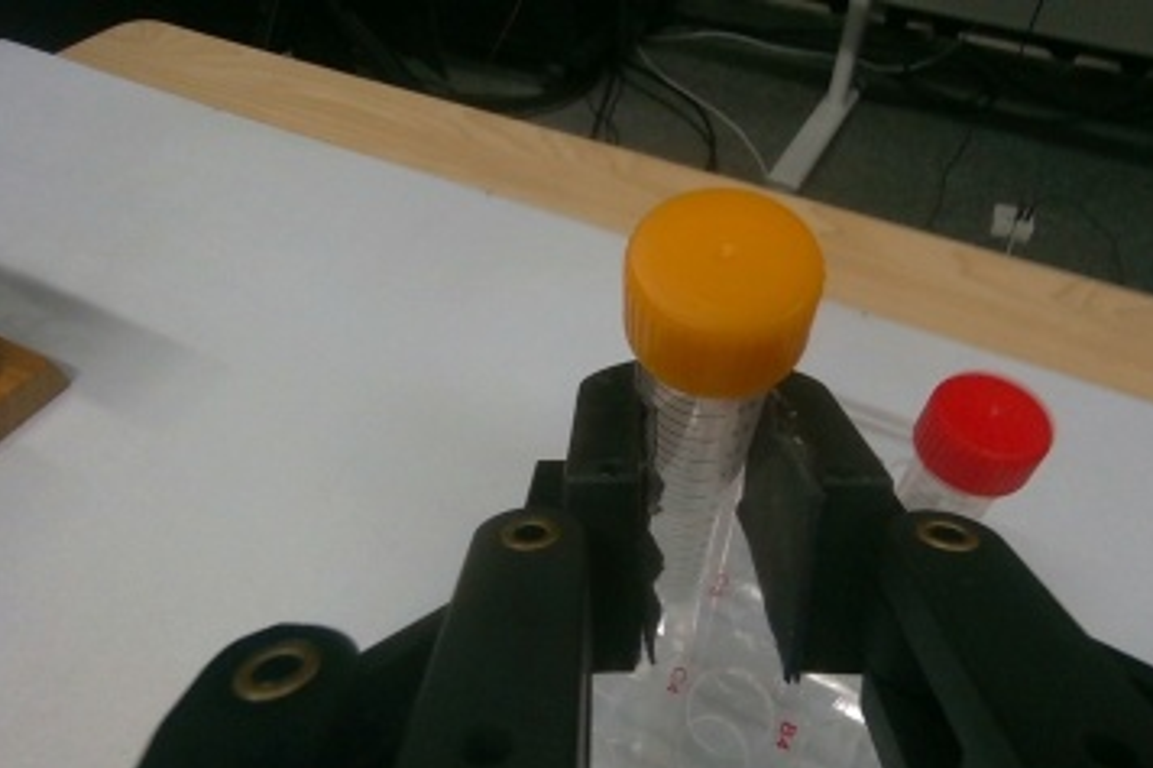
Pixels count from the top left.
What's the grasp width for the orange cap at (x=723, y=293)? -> 0.6 in.
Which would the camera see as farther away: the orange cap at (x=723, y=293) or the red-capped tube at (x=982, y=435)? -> The red-capped tube.
